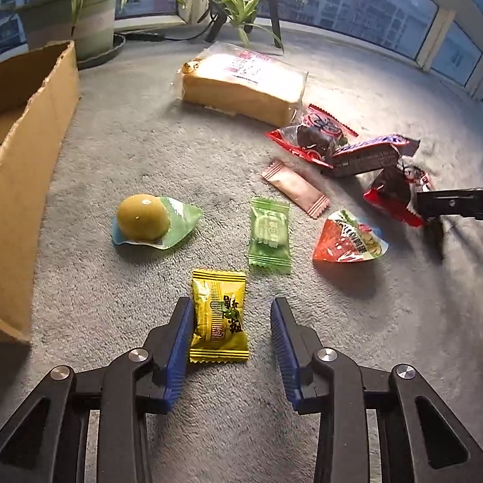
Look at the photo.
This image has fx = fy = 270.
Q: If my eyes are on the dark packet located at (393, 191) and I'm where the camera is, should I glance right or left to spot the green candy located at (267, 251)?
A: Left.
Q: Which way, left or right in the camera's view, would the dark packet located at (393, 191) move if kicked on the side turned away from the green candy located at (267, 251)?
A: Left.
